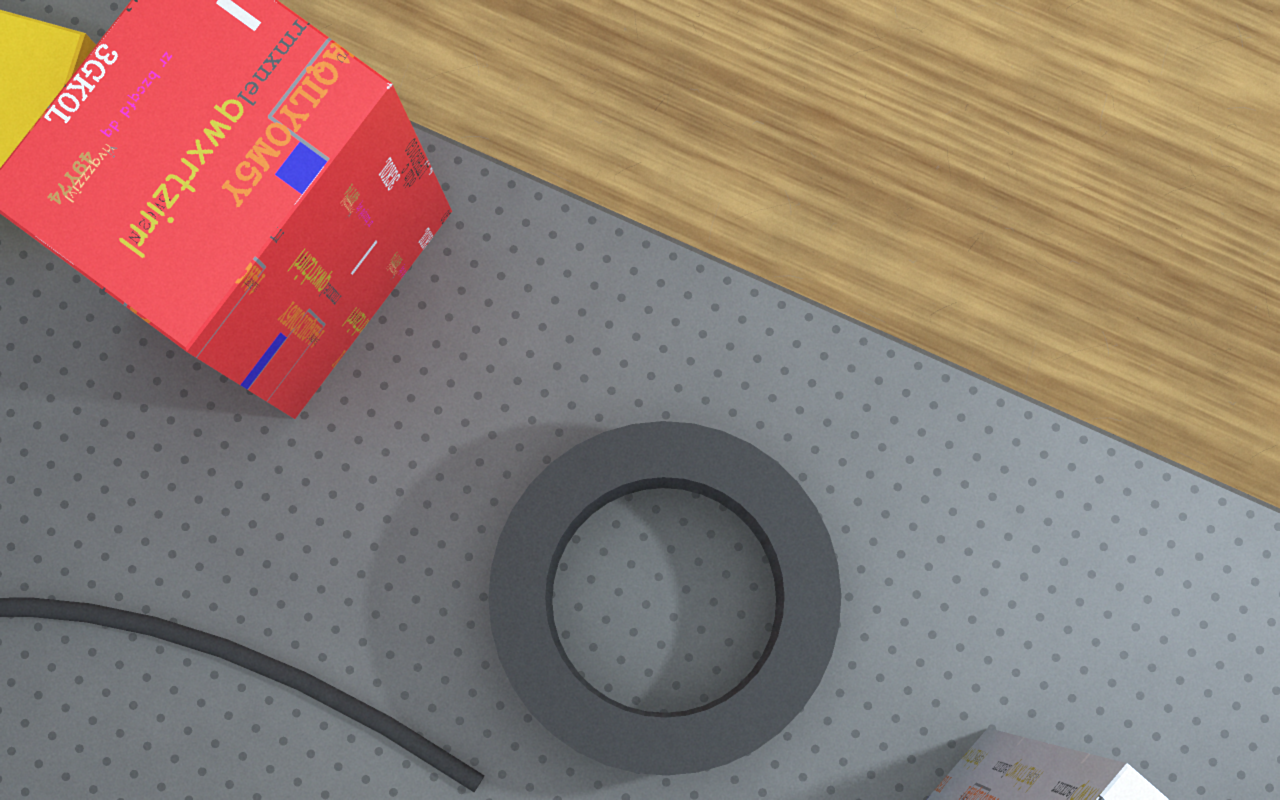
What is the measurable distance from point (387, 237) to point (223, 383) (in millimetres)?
95

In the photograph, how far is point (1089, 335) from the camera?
150.3cm

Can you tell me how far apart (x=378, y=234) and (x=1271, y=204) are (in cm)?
101.0

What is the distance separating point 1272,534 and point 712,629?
19.3cm

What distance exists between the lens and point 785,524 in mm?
673

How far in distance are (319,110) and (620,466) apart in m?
0.168

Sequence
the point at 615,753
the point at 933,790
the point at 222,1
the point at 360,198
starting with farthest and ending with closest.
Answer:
the point at 933,790 → the point at 615,753 → the point at 360,198 → the point at 222,1

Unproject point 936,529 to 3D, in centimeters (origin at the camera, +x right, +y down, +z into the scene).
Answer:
(10.1, 4.4, 72.0)

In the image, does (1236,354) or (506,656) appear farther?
(1236,354)

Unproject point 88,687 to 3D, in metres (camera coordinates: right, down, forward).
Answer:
(-0.187, 0.097, 0.716)

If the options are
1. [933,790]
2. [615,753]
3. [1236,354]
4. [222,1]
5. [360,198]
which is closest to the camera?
[222,1]

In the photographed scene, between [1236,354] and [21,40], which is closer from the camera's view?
[21,40]

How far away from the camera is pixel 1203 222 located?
4.961 ft

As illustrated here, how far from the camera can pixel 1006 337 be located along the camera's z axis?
1503mm

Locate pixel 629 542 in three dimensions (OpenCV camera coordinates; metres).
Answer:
(-0.004, 0.049, 0.720)

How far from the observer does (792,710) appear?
2.184 feet

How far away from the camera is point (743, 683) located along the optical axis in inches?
27.20

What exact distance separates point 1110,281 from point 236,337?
102.2 cm

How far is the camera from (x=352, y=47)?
1531 mm

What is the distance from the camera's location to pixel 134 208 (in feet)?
1.840

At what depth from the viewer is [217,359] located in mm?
589

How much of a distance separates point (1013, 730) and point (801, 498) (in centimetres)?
11.6
